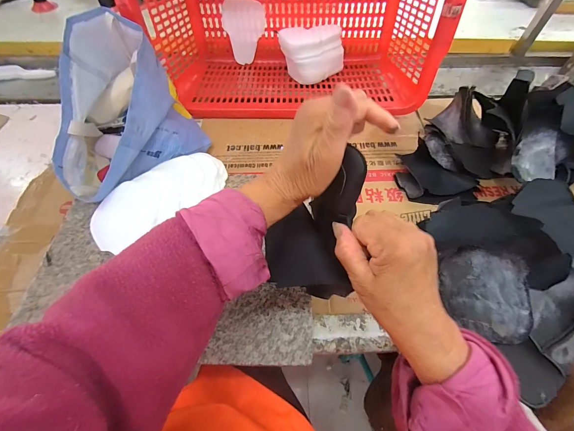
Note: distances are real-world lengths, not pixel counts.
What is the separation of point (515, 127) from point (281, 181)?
0.450 metres

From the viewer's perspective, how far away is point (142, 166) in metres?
0.469

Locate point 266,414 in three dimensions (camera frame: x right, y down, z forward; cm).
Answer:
(-3.3, 32.0, 46.7)

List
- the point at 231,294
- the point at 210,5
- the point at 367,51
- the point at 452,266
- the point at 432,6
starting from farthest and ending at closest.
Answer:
the point at 367,51, the point at 210,5, the point at 432,6, the point at 452,266, the point at 231,294

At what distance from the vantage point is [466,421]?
7.53 inches

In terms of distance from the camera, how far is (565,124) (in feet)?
1.389

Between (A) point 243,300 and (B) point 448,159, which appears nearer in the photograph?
(A) point 243,300

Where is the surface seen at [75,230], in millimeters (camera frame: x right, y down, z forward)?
(-322, 22, 442)

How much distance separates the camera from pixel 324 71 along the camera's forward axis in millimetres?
644

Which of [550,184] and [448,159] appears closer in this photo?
[550,184]

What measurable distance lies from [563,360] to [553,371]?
0.069 ft

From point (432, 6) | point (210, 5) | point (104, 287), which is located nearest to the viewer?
point (104, 287)

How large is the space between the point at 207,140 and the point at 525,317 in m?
0.561

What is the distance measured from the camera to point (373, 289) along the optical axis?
219 millimetres

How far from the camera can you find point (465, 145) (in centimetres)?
53.5

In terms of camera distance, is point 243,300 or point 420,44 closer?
point 243,300

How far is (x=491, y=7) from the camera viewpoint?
36.23 inches

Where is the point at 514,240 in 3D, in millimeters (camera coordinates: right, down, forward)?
(291, 32, 348)

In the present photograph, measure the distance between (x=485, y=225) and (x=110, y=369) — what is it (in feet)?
1.400

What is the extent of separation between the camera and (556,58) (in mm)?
692

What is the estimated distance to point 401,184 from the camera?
510mm

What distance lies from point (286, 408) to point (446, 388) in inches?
13.62

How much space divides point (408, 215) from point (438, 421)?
34.2cm
